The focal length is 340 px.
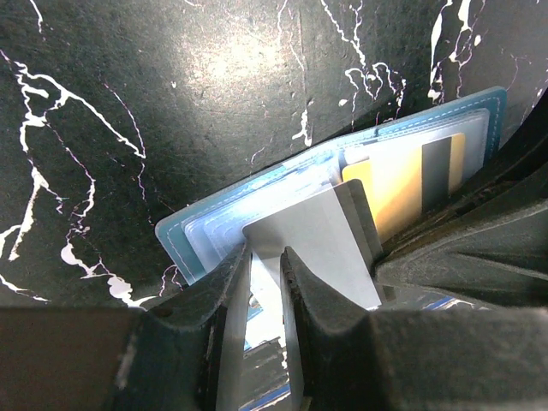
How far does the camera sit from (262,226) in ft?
0.473

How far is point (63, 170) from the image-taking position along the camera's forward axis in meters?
0.106

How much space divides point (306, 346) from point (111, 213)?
3.71 inches

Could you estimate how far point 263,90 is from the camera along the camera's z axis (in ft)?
0.392

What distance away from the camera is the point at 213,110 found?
0.381ft

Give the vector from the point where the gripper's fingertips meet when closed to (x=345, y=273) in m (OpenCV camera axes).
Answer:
(0.041, 0.014, 0.019)

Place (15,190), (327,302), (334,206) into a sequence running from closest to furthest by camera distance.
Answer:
(327,302) → (15,190) → (334,206)

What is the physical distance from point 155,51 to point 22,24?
0.032 m

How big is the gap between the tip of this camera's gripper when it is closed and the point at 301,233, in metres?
0.019

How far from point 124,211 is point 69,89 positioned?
0.045 m

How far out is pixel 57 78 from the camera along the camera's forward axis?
3.65 inches

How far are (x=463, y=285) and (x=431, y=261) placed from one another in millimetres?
21

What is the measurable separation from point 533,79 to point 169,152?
19.5 centimetres

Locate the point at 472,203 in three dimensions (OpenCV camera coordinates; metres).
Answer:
(0.087, -0.002, 0.142)

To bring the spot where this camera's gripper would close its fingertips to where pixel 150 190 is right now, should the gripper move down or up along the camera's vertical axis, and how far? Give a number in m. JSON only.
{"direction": "up", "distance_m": 0.025}

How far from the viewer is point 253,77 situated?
4.56 inches

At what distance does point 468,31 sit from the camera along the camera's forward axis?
144 mm

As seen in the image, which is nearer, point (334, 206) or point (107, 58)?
point (107, 58)

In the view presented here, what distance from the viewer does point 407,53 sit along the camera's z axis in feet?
0.448

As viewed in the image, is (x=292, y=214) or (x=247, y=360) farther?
(x=247, y=360)

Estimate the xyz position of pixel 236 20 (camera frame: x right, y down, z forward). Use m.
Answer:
(-0.010, -0.058, 0.104)

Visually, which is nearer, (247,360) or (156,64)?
(156,64)

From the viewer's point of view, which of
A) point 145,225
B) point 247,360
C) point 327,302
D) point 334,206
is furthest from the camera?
point 247,360

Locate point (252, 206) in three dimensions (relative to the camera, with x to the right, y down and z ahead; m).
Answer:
(-0.007, 0.000, 0.139)

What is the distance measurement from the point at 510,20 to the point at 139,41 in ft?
0.528

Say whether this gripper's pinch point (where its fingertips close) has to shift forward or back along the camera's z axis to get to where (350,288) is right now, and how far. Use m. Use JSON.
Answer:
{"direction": "forward", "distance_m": 0.025}

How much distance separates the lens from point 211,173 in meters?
0.129
